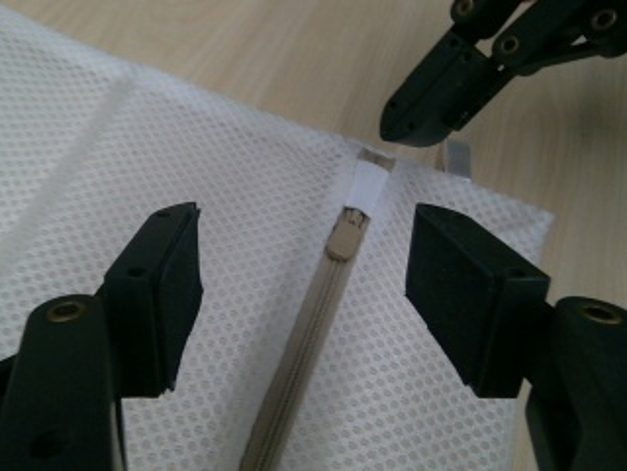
- deeper of the zipper slider at (343,234) and the spot at (502,356): The zipper slider at (343,234)
- the spot at (206,44) camera range: 21 cm
- the zipper slider at (343,234) to the spot at (320,240) dist: 1 cm
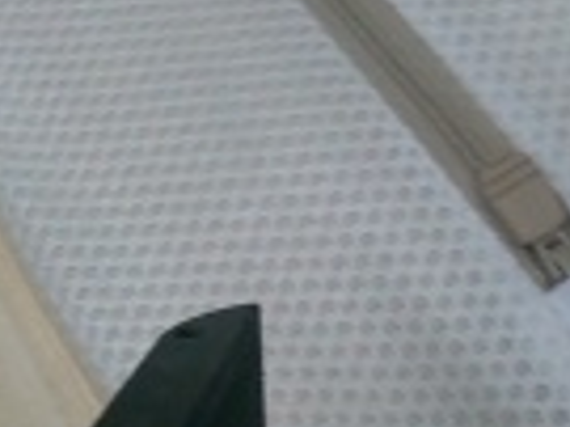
- deeper of the spot at (141,378) and the slider at (534,209): The slider at (534,209)
- the spot at (377,213) camera range: 17 cm
- the slider at (534,209) to the spot at (356,19) dist: 5 cm
